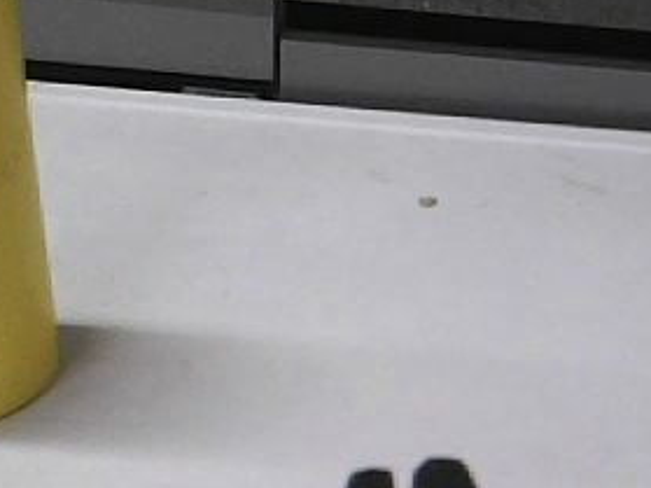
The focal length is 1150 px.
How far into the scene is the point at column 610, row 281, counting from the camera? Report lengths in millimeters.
approx. 457 millimetres
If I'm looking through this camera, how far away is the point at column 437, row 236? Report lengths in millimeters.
approx. 482 millimetres
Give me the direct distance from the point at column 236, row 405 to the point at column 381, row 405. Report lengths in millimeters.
approx. 48 millimetres
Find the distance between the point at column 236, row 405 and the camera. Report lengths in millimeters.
approx. 386 millimetres
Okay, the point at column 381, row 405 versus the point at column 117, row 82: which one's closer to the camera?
the point at column 381, row 405
